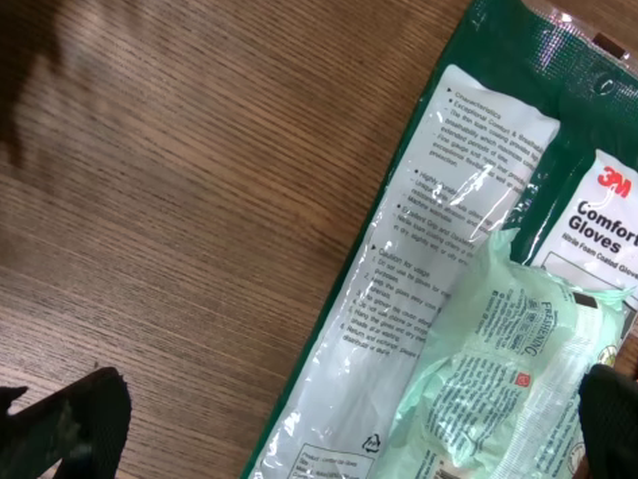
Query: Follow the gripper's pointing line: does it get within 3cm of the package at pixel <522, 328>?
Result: no
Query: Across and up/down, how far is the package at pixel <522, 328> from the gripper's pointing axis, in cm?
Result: Right 5.8cm, down 2.3cm.
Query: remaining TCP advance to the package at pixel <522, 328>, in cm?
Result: Approximately 5.1cm.
